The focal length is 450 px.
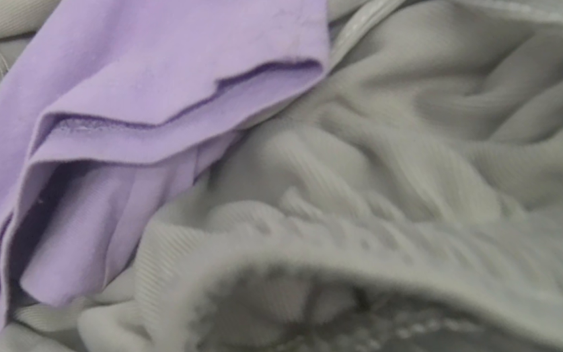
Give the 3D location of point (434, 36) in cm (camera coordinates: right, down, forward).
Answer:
(3.3, -3.0, 12.2)

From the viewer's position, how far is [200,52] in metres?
0.13

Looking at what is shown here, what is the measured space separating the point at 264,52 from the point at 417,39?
0.04 meters

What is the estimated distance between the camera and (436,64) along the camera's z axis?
0.397ft

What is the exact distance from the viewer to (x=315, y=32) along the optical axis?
120mm

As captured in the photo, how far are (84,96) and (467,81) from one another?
0.10 meters

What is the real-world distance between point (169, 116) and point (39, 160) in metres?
0.04

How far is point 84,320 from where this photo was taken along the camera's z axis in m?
0.10

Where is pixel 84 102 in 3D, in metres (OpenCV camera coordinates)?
(-0.054, -0.019, 0.116)

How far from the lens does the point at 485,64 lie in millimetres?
121

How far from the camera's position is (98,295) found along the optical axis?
120mm

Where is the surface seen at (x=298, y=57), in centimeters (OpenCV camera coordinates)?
(0.2, -2.6, 11.5)

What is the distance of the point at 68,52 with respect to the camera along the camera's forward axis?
14.6 cm

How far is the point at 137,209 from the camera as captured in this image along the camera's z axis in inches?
4.84

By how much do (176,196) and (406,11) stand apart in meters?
0.07

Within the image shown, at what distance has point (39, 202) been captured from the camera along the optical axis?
12.2 centimetres
